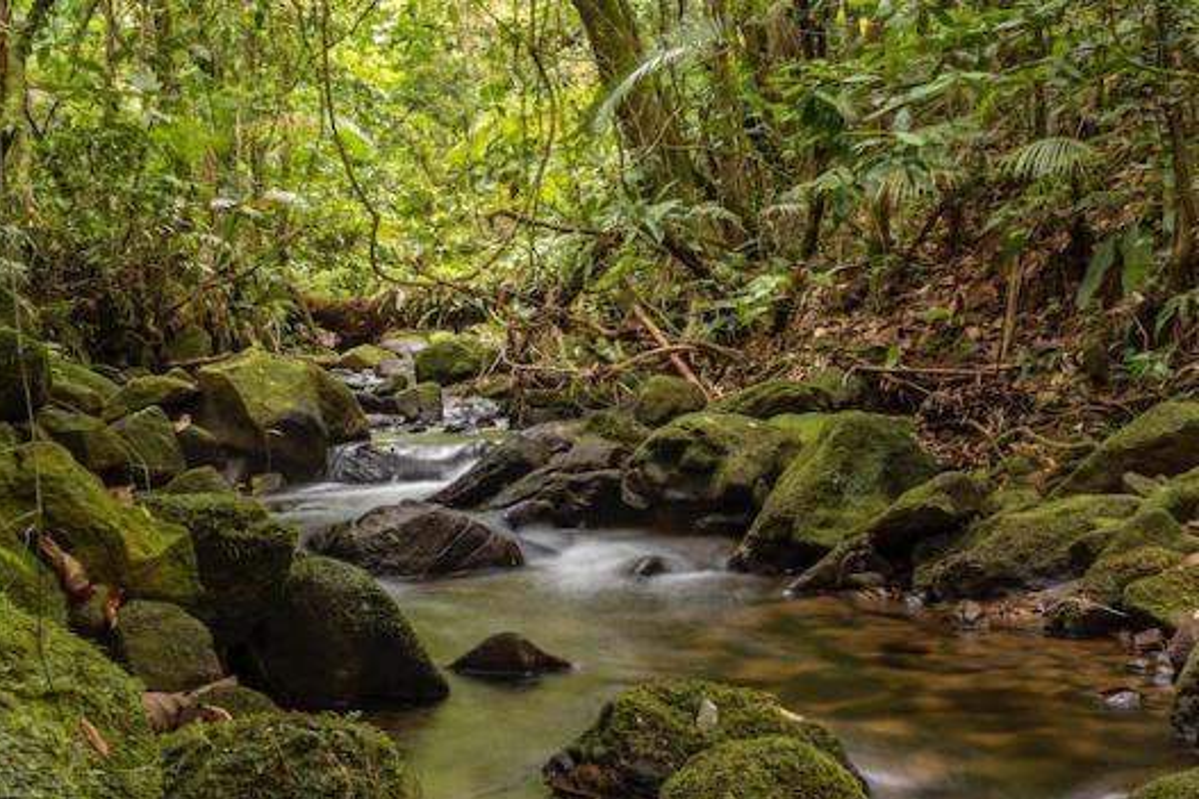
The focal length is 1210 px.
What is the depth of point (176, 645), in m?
3.947
